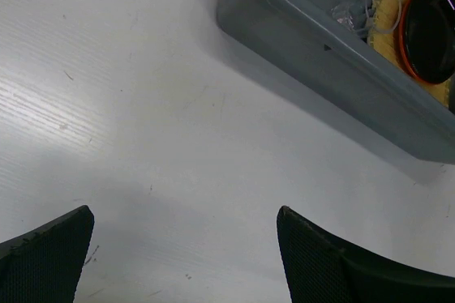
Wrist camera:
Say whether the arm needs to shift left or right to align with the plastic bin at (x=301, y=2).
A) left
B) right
B)
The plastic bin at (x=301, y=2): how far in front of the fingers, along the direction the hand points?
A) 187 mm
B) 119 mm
A)
